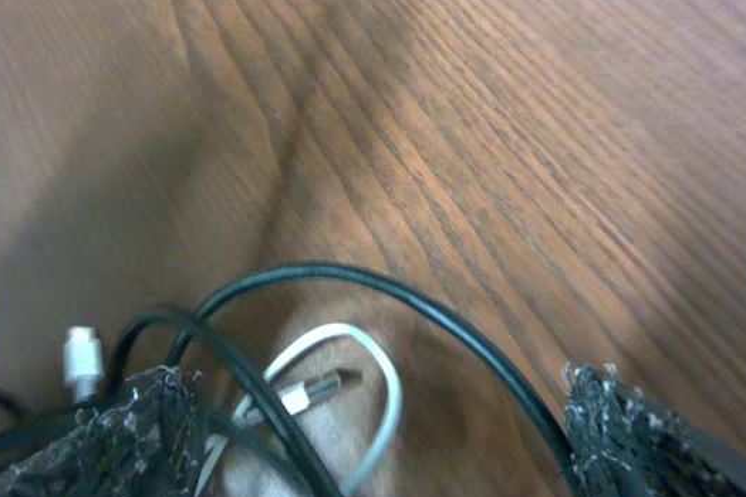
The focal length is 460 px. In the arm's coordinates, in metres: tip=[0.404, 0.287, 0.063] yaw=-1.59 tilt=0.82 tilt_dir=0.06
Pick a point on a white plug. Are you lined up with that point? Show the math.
White plug: pixel (83, 365)
Going straight down, the gripper lands at: (384, 425)
Offset right in the image ≈ -0.115 m
Offset up in the image ≈ 0.020 m
Image right, in the arm's axes = (cos(yaw), sin(yaw)) = (cos(-1.59), sin(-1.59)) = (-0.019, -1.000)
Image up, in the arm's axes = (-sin(yaw), cos(yaw)) = (1.000, -0.019)
Move = offset right × image right + offset up × image up = -0.115 × (-0.019, -1.000) + 0.020 × (1.000, -0.019) = (0.022, 0.115) m
Goal = tip + move = (0.404, 0.287) + (0.022, 0.115) = (0.426, 0.402) m
Length of the move = √(0.022² + 0.115²) = 0.117 m
Lined up (within 0.02 m)? 0.117 ≥ 0.02, so no
